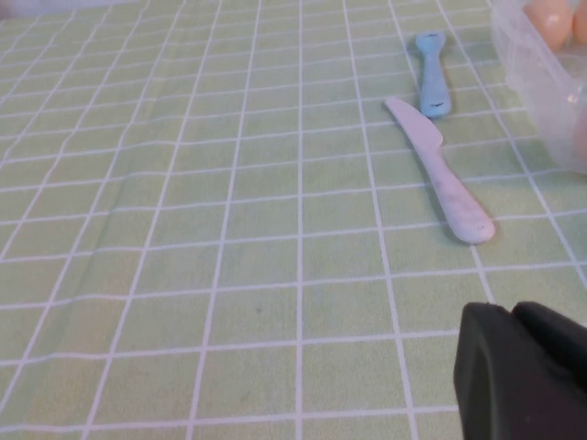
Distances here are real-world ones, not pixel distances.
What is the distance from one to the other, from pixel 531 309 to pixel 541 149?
303 millimetres

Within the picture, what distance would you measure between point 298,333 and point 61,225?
200mm

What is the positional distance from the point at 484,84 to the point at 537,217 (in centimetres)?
16.8

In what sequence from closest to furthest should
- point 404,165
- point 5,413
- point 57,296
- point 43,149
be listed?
point 5,413
point 57,296
point 404,165
point 43,149

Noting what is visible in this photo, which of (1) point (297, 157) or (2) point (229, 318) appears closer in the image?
(2) point (229, 318)

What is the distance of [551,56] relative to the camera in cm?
34.4

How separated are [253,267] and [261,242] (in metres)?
0.02

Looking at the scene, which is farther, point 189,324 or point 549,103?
point 549,103

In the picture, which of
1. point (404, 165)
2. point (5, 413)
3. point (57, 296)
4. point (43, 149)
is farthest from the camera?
point (43, 149)

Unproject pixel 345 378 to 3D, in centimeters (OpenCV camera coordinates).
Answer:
(2.4, 7.2, 26.5)

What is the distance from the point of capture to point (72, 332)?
311 mm

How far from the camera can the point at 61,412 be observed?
0.27m

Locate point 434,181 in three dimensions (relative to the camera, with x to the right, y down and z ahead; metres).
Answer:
(0.090, -0.029, 0.362)

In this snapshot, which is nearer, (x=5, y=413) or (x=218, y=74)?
(x=5, y=413)

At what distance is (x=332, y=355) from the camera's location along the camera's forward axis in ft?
0.90

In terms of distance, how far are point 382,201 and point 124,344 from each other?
0.18 meters

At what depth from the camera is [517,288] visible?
29.2cm

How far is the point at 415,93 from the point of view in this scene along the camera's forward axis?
18.23 inches

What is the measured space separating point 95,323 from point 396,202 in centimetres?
19.5

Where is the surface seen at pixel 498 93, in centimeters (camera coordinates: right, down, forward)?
(16.1, -10.5, 44.5)

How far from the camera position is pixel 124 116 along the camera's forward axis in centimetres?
50.2

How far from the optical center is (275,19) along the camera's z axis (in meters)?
0.63

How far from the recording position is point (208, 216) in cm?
37.4
